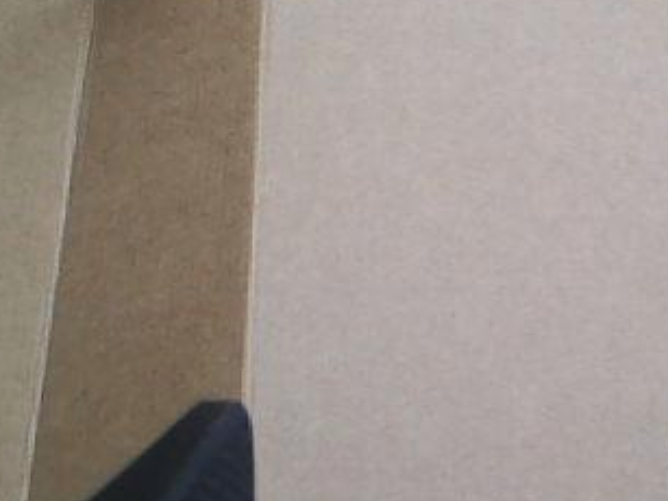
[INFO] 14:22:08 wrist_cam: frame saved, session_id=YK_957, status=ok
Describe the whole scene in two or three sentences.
A large pale, greyish surface fills most of the right side, next to a brown, lightly speckled band and a beige area at the far left. Thin, light edges separate these areas. A dark, tapered shape, probably part of the gripper, pokes in at the bottom.
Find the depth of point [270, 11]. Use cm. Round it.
41
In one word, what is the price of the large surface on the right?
Unknown
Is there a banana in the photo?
No, there is no banana in the photo.
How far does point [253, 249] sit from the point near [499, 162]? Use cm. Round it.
9
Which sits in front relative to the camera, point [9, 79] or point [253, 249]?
point [253, 249]
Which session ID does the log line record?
The log line records the session ID YK_957.
